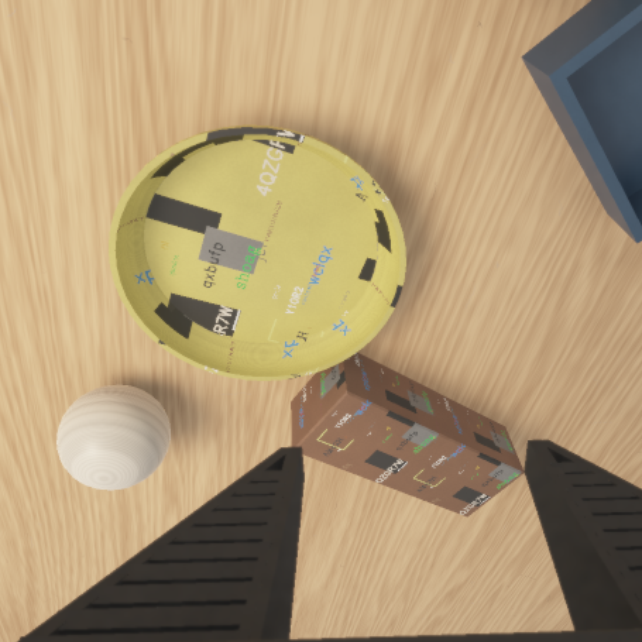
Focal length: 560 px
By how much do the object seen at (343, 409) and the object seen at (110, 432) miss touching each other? 0.051 m
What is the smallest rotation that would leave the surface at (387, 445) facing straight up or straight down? 0 degrees
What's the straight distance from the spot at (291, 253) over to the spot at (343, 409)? 0.065 m
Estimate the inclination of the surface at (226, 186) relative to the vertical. 90 degrees
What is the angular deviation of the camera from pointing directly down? 37 degrees
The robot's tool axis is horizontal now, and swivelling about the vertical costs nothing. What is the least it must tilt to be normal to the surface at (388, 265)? 27 degrees
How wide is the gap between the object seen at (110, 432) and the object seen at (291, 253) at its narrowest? 0.028 m
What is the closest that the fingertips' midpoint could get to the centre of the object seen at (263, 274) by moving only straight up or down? 0.037 m
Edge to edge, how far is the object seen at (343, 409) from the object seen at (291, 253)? 0.005 m
